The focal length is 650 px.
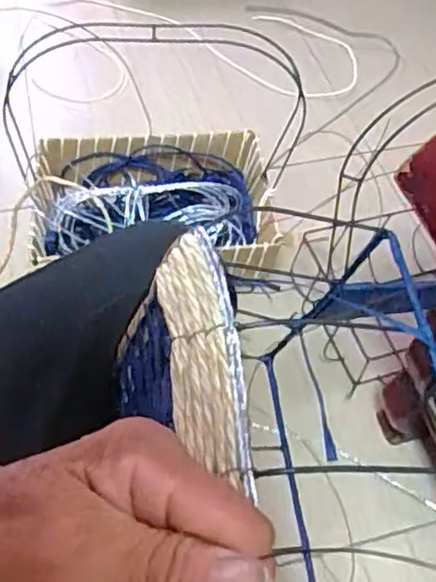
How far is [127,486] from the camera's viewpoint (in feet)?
0.659

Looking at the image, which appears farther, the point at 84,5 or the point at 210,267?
the point at 84,5

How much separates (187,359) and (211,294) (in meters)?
0.034

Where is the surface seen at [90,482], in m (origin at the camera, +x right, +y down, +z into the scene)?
(-0.038, 0.056, 0.200)

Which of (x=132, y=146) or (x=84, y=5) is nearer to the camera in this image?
(x=132, y=146)

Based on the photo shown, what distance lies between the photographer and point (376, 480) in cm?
84.3

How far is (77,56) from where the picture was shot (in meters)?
1.241

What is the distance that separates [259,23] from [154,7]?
0.245 meters

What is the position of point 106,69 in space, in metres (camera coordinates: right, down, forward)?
(-0.225, -0.447, 1.250)

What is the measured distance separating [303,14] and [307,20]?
0.029 metres

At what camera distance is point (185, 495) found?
0.661 ft

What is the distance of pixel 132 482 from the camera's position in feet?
0.660

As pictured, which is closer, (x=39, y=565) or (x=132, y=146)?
(x=39, y=565)

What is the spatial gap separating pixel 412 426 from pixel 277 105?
734 millimetres

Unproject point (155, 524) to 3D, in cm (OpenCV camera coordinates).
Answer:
(-1.8, 6.6, 20.0)

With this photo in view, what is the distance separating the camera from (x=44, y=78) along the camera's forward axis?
1222 mm

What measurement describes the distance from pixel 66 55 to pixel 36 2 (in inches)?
11.78

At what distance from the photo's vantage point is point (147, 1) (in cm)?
136.4

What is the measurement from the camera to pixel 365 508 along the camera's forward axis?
2.761ft

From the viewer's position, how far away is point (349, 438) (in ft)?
2.963

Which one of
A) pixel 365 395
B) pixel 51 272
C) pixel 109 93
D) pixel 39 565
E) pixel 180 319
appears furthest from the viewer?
pixel 109 93

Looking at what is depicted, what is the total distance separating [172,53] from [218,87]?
0.401ft

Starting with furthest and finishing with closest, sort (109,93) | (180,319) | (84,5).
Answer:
(84,5) > (109,93) > (180,319)
